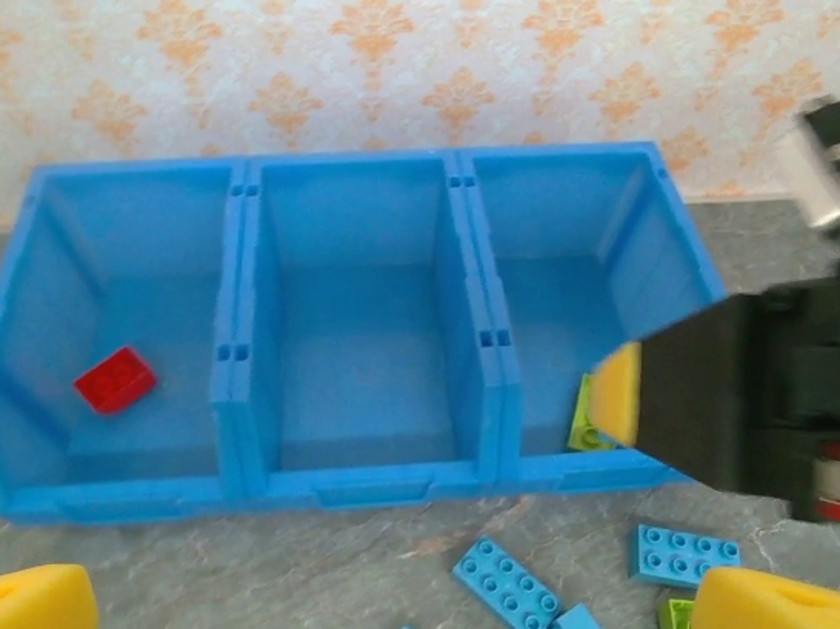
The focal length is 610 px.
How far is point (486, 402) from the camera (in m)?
0.345
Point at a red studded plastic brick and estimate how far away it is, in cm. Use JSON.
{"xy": [123, 377], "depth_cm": 44.4}
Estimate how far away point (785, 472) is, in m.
0.155
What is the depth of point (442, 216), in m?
0.457
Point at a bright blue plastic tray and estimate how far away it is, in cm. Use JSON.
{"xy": [366, 329], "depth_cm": 49.0}
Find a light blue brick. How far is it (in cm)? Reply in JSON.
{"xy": [496, 577], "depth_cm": 37.5}
